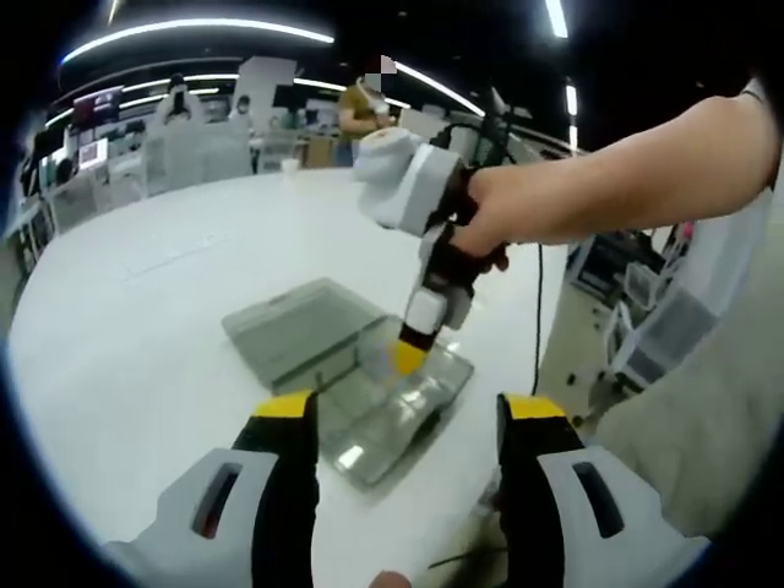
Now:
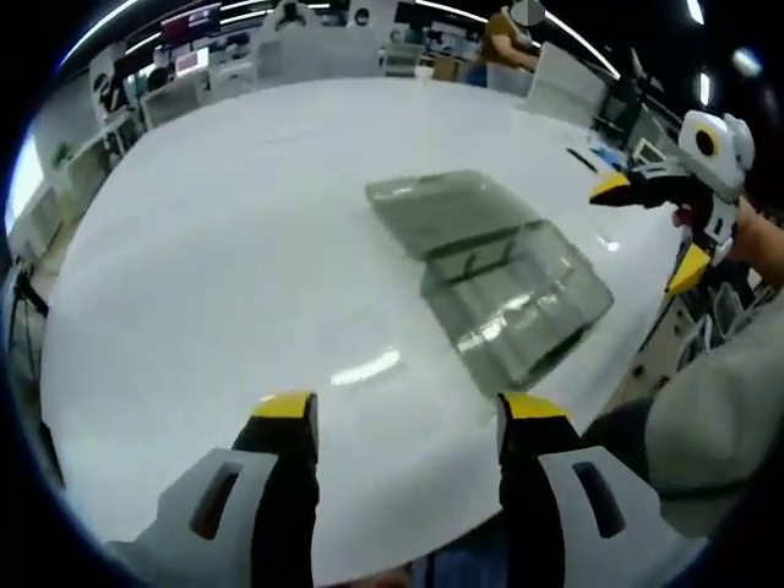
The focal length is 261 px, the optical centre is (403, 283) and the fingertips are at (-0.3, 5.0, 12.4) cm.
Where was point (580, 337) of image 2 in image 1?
[440, 416]
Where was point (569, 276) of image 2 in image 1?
[423, 360]
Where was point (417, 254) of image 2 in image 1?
[267, 382]
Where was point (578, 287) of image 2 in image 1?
[435, 367]
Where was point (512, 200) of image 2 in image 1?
[355, 303]
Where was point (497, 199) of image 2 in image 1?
[341, 306]
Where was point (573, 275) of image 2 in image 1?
[428, 358]
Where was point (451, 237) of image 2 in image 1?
[297, 359]
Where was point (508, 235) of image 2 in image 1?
[350, 343]
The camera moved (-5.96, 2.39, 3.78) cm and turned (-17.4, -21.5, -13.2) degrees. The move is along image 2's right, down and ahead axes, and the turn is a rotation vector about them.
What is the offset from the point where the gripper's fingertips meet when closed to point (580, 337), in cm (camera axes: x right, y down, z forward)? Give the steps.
Same point in image 1: (440, 416)
Lens distortion: too large to triangulate
Depth by eye ≈ 17.2 cm
Right of the camera ≈ 14.2 cm
Down from the camera ≈ 4.3 cm
Offset = (right, down, depth) − fingertips = (14.2, 4.3, 17.2) − (-0.3, 5.0, 12.4) = (14.5, -0.7, 4.8) cm
Would the fingertips close on that exact spot? no
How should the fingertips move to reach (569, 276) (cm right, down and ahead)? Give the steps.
Same point in image 1: (423, 360)
Lens distortion: too large to triangulate
Depth by eye ≈ 24.1 cm
Right of the camera ≈ 17.8 cm
Down from the camera ≈ -0.8 cm
Offset = (right, down, depth) − fingertips = (17.8, -0.8, 24.1) − (-0.3, 5.0, 12.4) = (18.1, -5.8, 11.7) cm
Would the fingertips close on that exact spot? no
